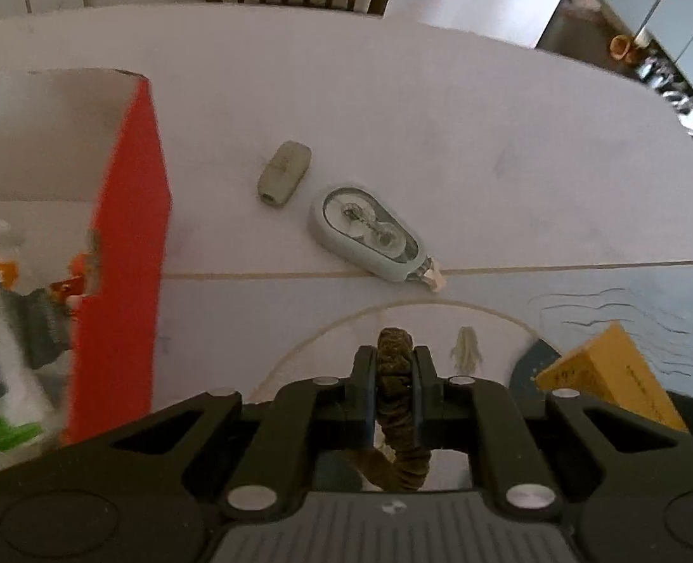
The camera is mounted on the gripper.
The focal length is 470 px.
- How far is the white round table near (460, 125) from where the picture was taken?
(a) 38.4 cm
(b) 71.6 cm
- a
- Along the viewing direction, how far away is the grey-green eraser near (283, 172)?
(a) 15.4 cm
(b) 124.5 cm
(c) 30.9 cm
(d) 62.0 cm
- c
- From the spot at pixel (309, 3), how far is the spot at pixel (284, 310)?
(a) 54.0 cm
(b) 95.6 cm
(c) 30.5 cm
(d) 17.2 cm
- b
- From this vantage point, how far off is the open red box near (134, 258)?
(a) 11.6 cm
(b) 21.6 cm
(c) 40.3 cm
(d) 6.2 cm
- b
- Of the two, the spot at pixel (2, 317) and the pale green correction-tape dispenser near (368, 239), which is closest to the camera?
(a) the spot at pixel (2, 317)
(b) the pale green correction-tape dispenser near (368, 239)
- a
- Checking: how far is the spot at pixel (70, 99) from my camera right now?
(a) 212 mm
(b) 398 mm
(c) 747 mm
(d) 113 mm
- a
